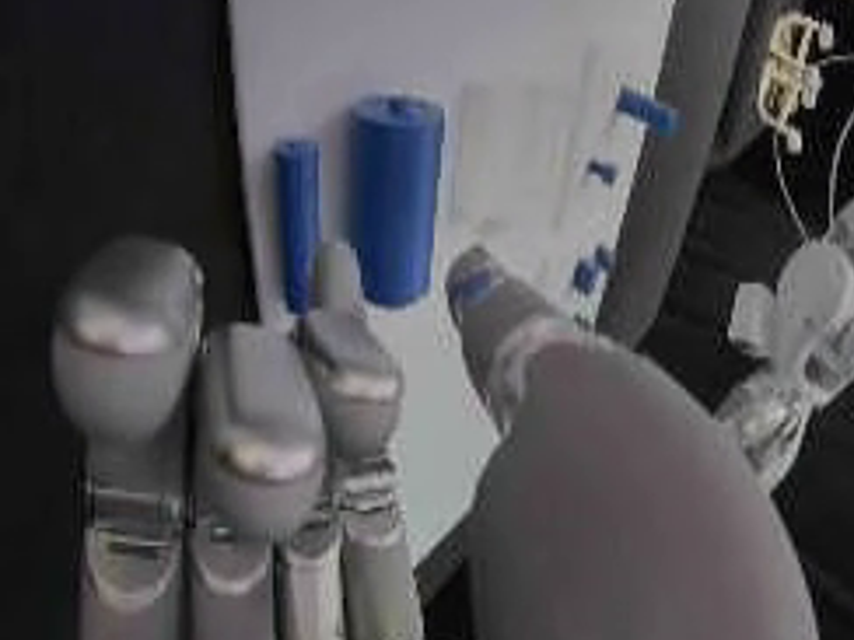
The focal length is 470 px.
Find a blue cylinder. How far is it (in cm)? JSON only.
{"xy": [397, 141], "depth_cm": 14.7}
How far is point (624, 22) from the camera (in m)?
0.267
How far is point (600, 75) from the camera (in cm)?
26.8
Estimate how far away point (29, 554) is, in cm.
13.7
